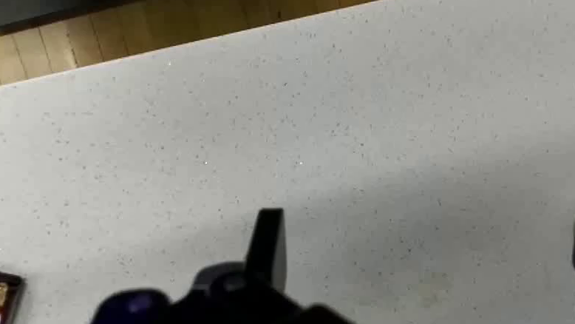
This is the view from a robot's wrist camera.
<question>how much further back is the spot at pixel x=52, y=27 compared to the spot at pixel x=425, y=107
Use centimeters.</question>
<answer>76.9</answer>
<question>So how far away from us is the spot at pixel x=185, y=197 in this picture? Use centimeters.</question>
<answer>51.0</answer>
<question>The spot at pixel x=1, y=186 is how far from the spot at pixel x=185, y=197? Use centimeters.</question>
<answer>15.5</answer>
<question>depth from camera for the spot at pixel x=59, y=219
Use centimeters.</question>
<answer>49.9</answer>
